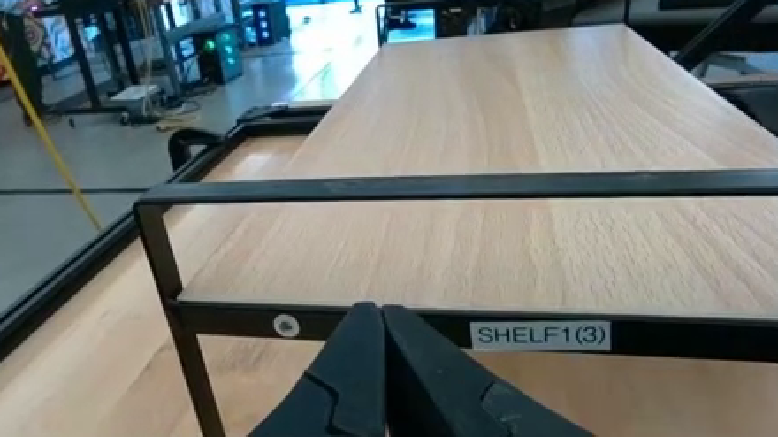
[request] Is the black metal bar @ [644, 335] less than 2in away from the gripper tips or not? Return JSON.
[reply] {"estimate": false}
